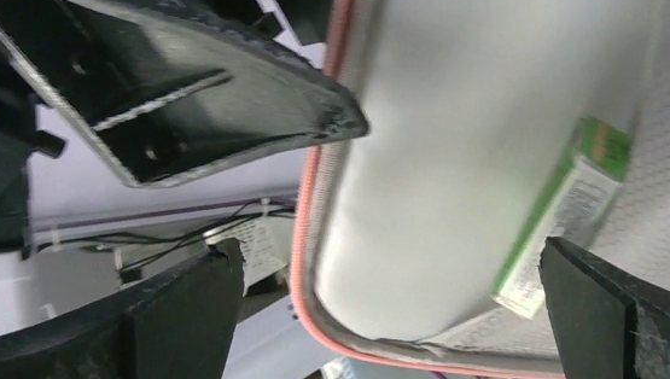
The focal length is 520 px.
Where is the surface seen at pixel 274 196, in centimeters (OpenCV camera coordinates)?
(-8.7, 1.0, 79.1)

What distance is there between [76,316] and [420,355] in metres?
0.158

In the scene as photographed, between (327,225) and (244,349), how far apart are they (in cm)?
24.2

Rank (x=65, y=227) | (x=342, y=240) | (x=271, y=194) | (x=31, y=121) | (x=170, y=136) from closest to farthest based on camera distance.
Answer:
(x=170, y=136), (x=342, y=240), (x=31, y=121), (x=65, y=227), (x=271, y=194)

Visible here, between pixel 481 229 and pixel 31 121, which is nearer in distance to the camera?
pixel 481 229

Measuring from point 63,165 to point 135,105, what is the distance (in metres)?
0.536

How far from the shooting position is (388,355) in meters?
0.222

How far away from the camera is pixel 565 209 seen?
14.1 centimetres

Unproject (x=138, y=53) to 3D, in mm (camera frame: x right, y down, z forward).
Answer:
(-52, -36, 145)

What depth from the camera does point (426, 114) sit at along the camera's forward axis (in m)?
0.157

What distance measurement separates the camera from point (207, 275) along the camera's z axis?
123 mm

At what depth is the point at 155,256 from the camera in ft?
2.521

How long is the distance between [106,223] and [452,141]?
63.6cm

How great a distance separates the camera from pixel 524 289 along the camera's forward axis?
182 millimetres

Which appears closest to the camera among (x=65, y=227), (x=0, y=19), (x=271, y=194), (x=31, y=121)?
(x=0, y=19)

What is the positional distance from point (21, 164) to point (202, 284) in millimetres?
151

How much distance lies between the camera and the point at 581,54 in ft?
0.471

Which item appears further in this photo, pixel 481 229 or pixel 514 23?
pixel 481 229

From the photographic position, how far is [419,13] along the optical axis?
0.459 feet

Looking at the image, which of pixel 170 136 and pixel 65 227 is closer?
pixel 170 136

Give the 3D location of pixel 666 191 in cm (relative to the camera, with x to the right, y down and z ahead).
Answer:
(10.7, 0.1, 15.7)

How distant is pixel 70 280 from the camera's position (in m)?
0.729
